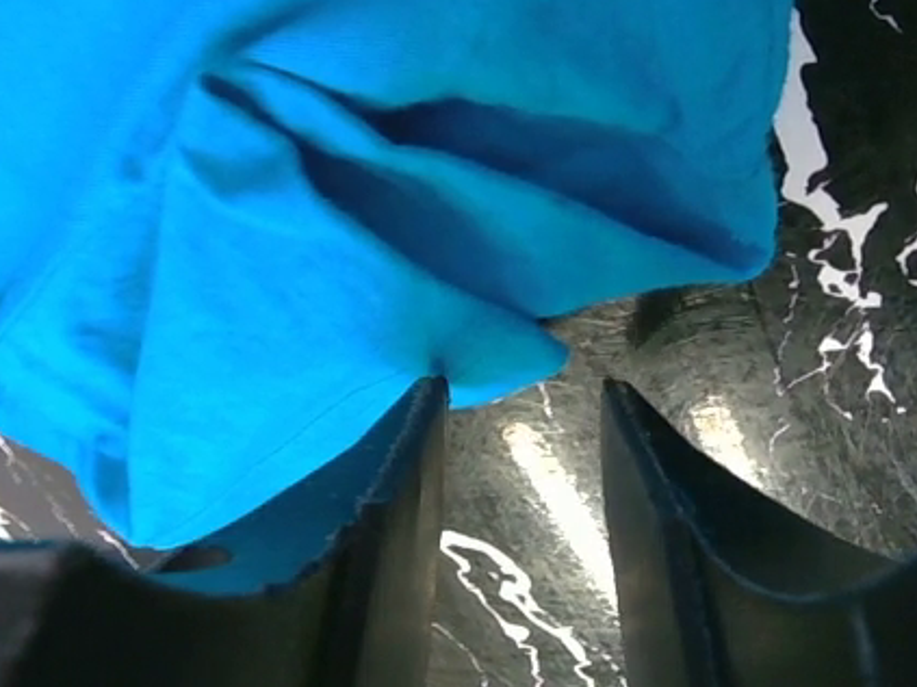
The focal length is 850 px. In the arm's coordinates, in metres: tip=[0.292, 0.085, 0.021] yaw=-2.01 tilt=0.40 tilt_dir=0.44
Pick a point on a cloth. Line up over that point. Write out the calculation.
Cloth: at (269, 83)
Spot straight below the gripper: (527, 386)
Offset right in the image: about -0.037 m
Offset up in the image: about 0.055 m
Image right, in the arm's axes = (cos(yaw), sin(yaw)) = (cos(-2.01), sin(-2.01)) = (-0.425, -0.905)
Image up, in the arm's axes = (-sin(yaw), cos(yaw)) = (0.905, -0.425)
Move = offset right * image right + offset up * image up = -0.037 * (-0.425, -0.905) + 0.055 * (0.905, -0.425) = (0.066, 0.010) m
New position = tip + move = (0.292, 0.085) + (0.066, 0.010) = (0.358, 0.095) m
Distance to move = sqrt(0.066^2 + 0.010^2) = 0.067 m
Lined up to begin with (within 0.02 m)? 0.067 >= 0.02, so no
